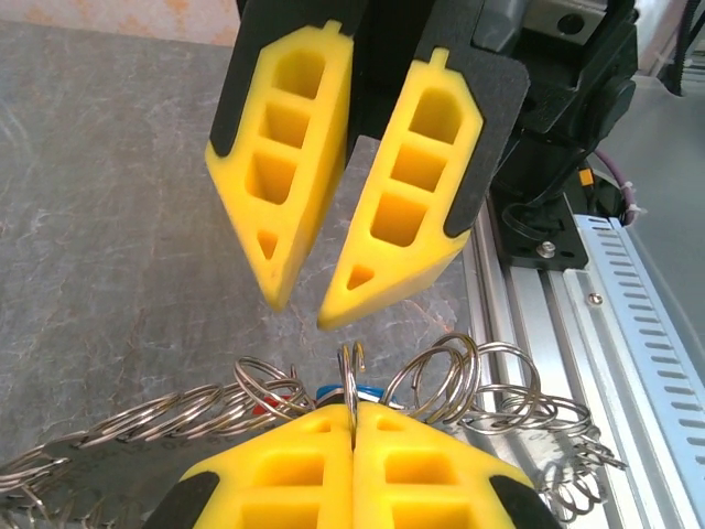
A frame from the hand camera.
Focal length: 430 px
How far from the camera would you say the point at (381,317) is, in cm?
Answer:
About 29.7 cm.
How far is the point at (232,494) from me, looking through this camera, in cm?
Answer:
About 6.0 cm.
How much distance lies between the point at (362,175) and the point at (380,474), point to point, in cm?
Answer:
About 35.8 cm.
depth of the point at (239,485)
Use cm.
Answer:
About 6.2 cm.
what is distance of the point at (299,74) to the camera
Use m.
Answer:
About 0.102 m.
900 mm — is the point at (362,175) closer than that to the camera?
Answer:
Yes.
